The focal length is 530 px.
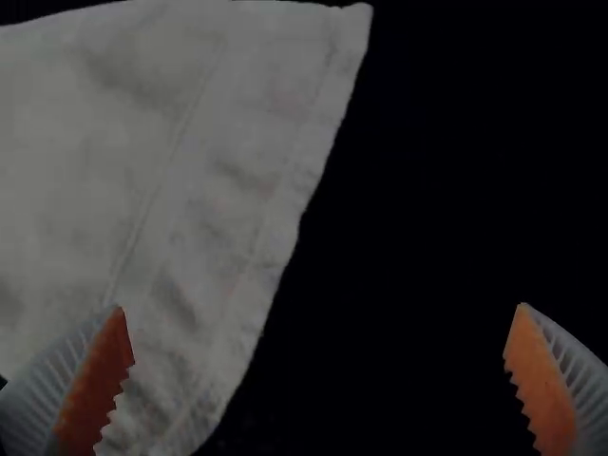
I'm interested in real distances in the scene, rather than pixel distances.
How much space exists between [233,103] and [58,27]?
8.08 inches

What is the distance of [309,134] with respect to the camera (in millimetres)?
254

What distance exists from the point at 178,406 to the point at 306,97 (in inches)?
6.49

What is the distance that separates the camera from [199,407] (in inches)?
8.80

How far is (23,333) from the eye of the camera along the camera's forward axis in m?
0.262

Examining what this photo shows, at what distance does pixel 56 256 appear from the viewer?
272mm

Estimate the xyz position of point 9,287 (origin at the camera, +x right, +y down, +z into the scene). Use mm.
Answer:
(-188, 31, 275)

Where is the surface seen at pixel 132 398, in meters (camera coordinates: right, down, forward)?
(-0.087, 0.079, 0.232)

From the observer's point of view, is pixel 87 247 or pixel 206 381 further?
pixel 87 247

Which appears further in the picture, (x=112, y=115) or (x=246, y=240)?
(x=112, y=115)

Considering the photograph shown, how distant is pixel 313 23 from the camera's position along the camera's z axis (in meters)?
0.276

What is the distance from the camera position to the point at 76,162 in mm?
288

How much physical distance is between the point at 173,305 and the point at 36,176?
0.143 meters

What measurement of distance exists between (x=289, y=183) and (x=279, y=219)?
18mm

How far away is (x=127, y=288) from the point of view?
0.253 metres

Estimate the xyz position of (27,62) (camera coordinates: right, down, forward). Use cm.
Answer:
(-23.0, -14.2, 34.2)

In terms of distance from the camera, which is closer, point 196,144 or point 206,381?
point 206,381

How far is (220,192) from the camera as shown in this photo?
256mm

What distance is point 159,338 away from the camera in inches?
9.40

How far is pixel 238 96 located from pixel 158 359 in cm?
14.3

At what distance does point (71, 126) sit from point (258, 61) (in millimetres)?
127
